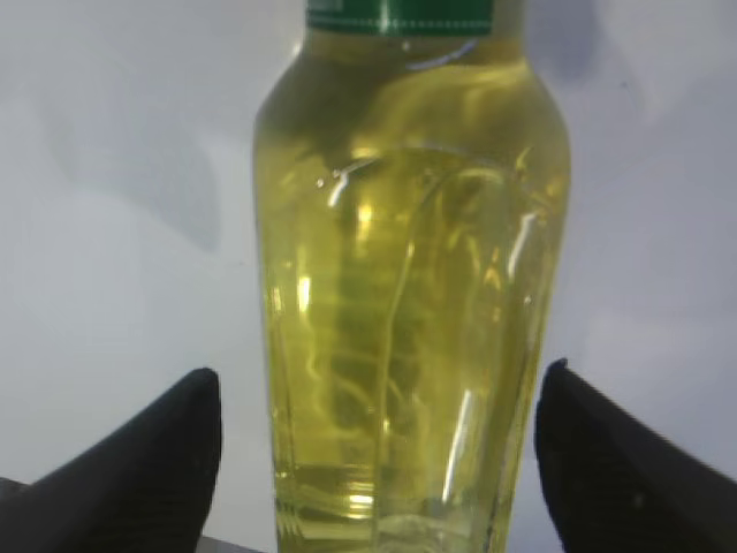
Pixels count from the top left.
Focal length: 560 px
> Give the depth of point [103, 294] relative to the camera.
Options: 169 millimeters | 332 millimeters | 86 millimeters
169 millimeters
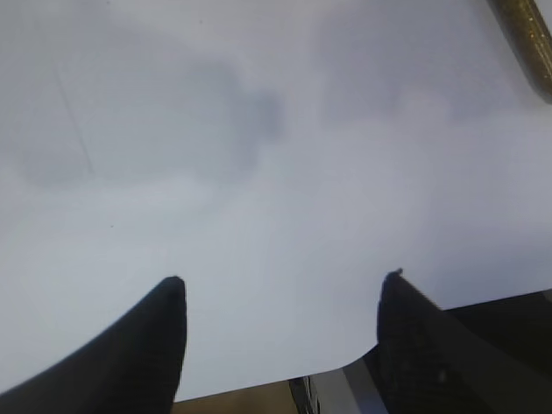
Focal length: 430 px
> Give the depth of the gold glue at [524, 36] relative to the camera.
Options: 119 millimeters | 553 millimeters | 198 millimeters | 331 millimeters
198 millimeters
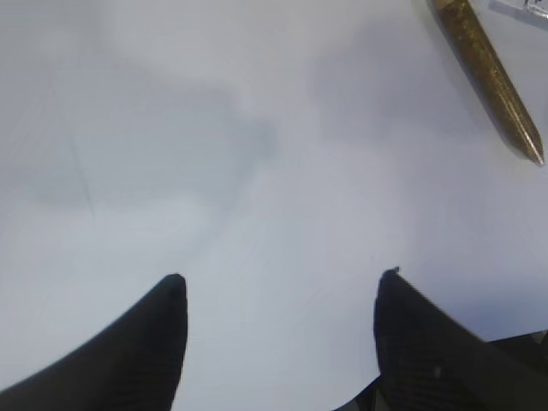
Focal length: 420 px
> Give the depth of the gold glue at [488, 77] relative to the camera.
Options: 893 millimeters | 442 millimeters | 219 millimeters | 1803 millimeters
219 millimeters
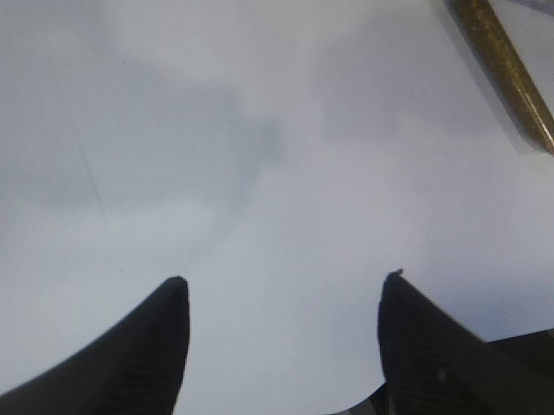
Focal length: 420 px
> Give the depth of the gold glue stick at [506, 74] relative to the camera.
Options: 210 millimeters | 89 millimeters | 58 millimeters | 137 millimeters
210 millimeters
